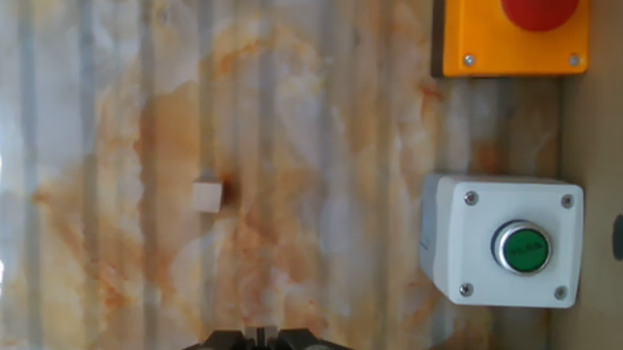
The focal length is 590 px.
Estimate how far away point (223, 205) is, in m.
0.408
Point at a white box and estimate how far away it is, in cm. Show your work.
Position in the image: (536, 202)
Edge pixels: (421, 238), (581, 245)
Apparent size = sqrt((581 - 421)^2 + (245 - 238)^2) = 160 px
Actual size ≈ 9.2 cm
Depth = focal length * actual size / apparent size = 590 * 9.2 / 160 = 33.9 cm
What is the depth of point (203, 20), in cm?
39.8
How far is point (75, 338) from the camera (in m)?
0.417
